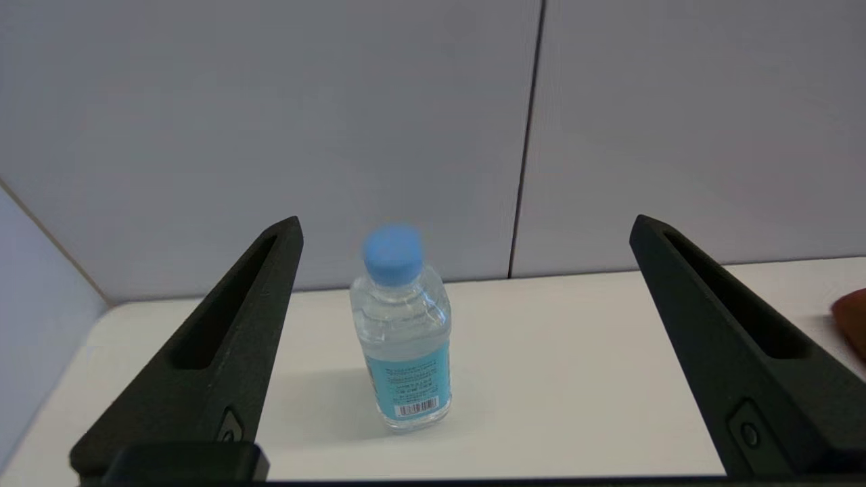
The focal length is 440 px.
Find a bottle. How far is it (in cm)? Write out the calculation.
Position in the image: (401, 306)
Endpoints: (359, 339), (450, 313)
Apparent size = sqrt((450 - 359)**2 + (339 - 313)**2) = 95 px
Physical size ~ 5.6 cm
Depth = focal length * physical size / apparent size = 440 * 5.6 / 95 = 25.9 cm
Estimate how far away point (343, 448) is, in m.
0.329
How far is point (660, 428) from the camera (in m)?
0.335
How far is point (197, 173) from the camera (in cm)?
34.0
